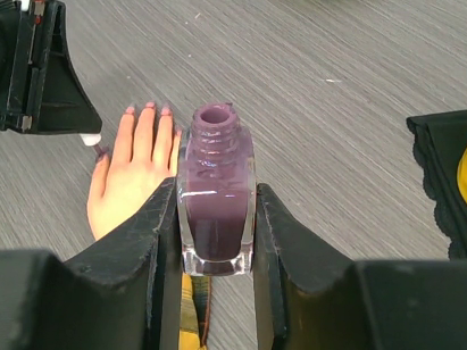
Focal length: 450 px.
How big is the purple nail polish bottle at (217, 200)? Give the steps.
Real size ≈ 4.8 cm
Edge pixels: (217, 103), (217, 274)
Size in pixels = 274 - 103 = 171 px
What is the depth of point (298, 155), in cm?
42.1
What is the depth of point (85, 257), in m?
0.082
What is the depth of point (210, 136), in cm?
11.1
